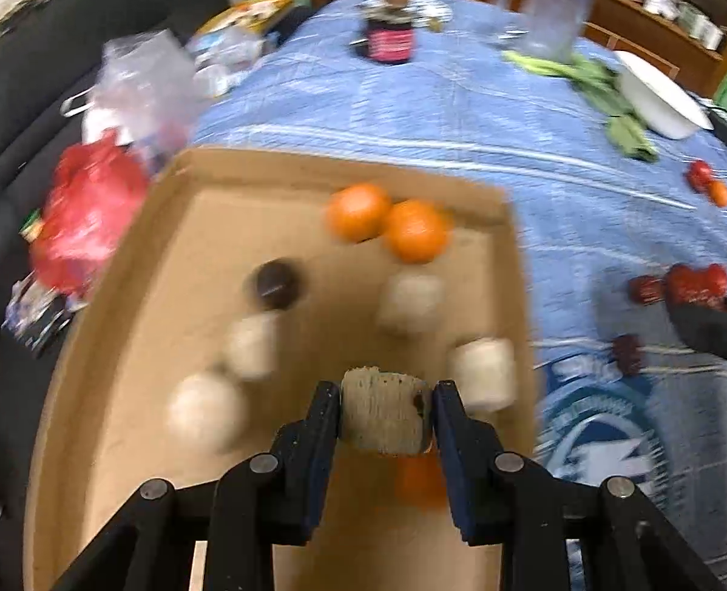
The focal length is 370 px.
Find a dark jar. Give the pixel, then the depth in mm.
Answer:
(388, 40), 309 mm

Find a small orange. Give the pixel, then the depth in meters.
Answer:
(420, 479), 0.136 meters

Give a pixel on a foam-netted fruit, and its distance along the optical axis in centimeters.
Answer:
(382, 412), 10.8 centimeters

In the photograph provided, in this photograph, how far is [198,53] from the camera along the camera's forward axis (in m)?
0.69

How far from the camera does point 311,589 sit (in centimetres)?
12.3

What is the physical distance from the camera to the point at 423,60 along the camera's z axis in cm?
33.6

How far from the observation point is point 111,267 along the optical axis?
15.8 centimetres

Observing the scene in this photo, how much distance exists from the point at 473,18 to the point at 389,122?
35.1 cm

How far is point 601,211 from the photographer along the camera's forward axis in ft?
0.80

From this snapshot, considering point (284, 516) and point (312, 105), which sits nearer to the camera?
point (284, 516)

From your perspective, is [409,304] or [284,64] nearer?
[409,304]

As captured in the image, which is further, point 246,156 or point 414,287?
point 246,156

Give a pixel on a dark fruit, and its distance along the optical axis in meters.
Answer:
(274,283), 0.174 meters

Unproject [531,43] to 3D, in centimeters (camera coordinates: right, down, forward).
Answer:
(19.8, -30.6, 34.1)

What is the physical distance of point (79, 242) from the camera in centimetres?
43.8

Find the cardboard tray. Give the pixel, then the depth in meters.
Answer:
[115,323], 0.163 meters

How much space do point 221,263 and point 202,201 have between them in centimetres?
5.5

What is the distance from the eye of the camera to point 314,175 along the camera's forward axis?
8.17 inches

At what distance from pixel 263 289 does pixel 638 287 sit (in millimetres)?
232

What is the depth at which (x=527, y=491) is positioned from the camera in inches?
2.54

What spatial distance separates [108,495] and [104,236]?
46.3cm

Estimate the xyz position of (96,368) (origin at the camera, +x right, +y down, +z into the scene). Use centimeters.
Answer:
(-13.3, 3.6, 14.8)
